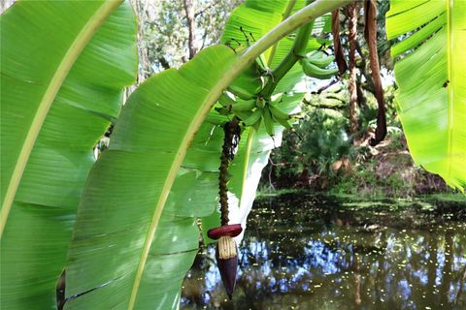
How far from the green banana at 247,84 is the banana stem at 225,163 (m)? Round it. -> 0.37m
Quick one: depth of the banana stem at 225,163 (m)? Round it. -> 2.16m
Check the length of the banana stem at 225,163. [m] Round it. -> 0.37m
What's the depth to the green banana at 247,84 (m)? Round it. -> 2.39m
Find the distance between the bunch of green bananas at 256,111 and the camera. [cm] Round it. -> 227cm
